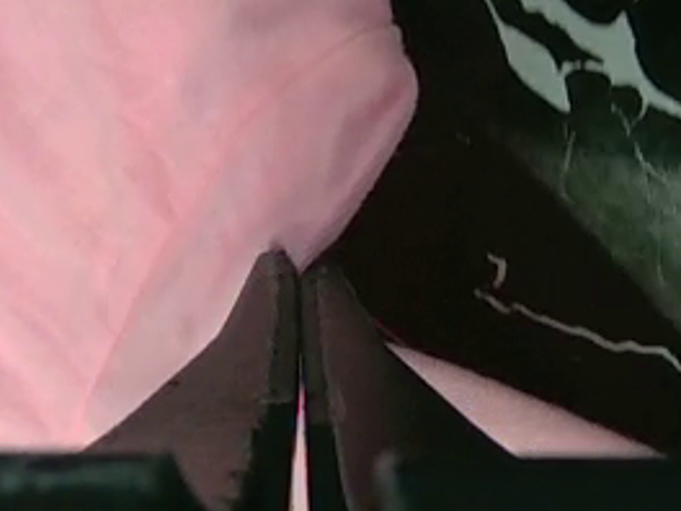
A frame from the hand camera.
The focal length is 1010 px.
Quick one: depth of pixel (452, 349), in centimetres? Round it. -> ~20 cm
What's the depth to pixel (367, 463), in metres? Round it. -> ~0.08 m
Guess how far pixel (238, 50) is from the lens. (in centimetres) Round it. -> ~17 cm
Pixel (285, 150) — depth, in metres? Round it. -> ~0.17 m
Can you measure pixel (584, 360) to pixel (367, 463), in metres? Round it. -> ~0.11 m
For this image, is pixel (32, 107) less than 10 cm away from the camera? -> No
